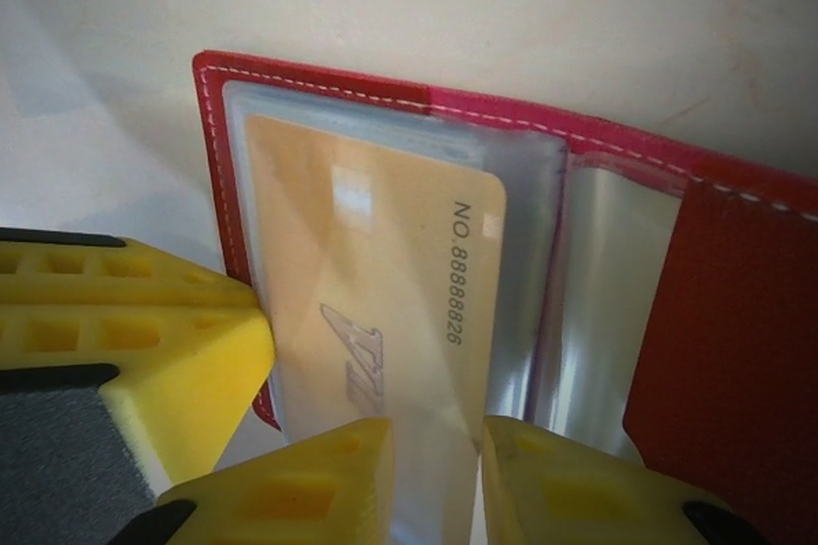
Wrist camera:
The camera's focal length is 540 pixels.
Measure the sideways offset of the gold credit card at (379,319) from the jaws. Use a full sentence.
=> To line the gripper up with the gold credit card at (379,319), it needs to move 1.1 cm to the left.
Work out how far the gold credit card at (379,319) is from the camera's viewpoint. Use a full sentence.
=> Relative to the camera, the gold credit card at (379,319) sits at a depth of 9.5 cm.
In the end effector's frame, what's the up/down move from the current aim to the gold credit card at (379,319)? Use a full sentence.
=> From the hand camera's perspective, the gold credit card at (379,319) is offset from the gripper centerline by 1.9 cm up.
